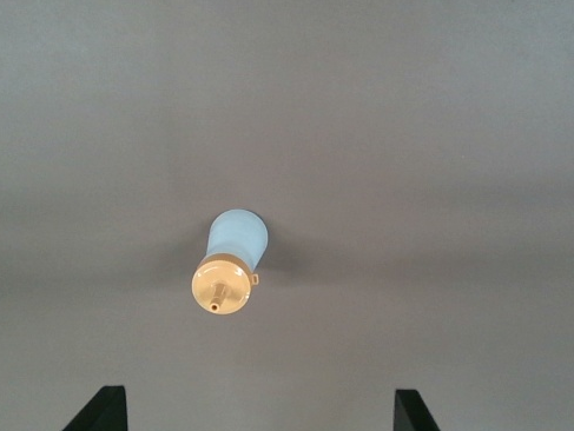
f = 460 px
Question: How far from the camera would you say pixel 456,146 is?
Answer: Roughly 53.2 cm.

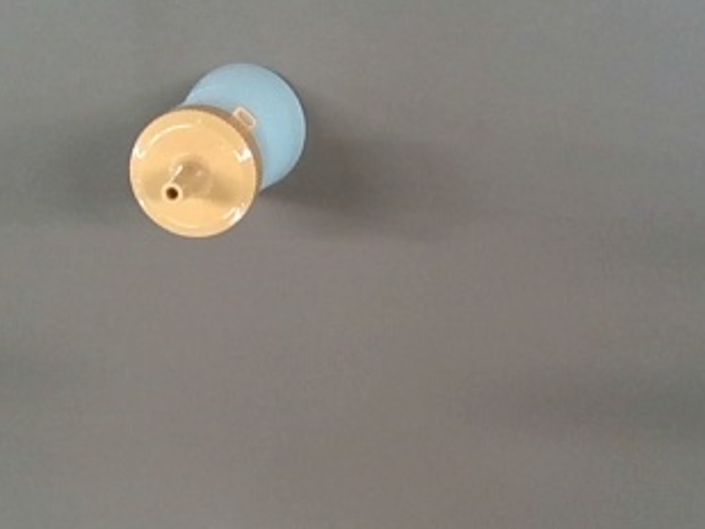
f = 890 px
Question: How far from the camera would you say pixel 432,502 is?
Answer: Roughly 58.7 cm.

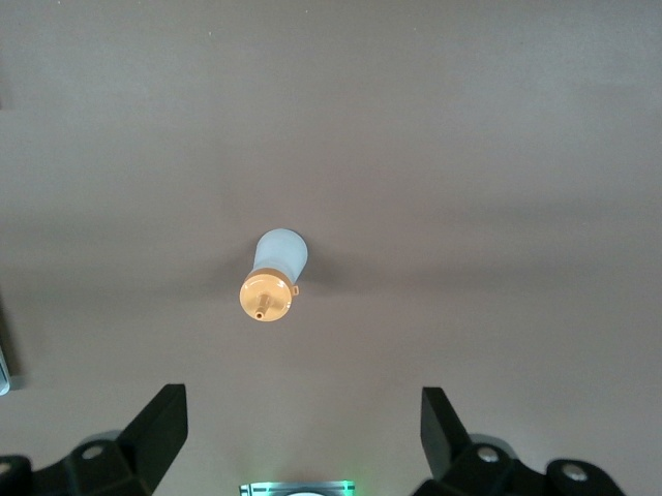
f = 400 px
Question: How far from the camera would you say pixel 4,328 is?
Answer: Roughly 58.7 cm.

